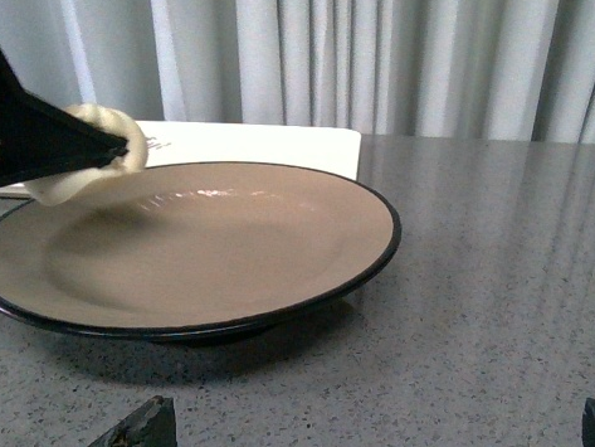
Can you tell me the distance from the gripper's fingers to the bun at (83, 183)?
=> 252 millimeters away.
